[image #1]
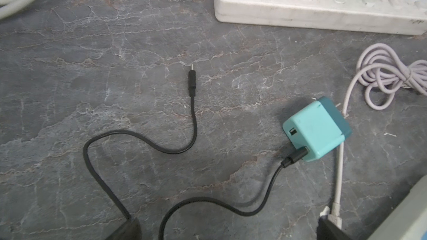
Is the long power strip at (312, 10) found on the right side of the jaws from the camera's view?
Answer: Yes.
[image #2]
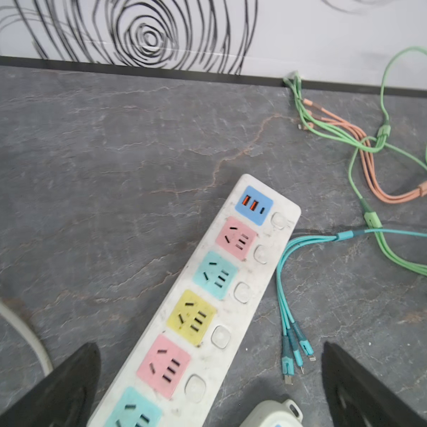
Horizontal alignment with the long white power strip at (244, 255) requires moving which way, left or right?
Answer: In this image, the long white power strip at (244, 255) sits on the gripper's right.
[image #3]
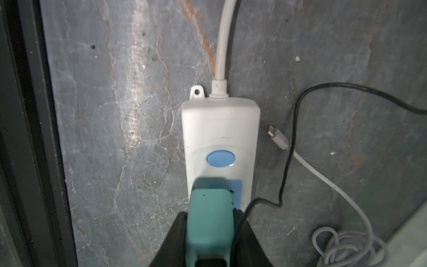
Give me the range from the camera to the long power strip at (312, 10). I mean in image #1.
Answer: The z-distance from the camera to the long power strip at (312, 10) is 0.215 m.
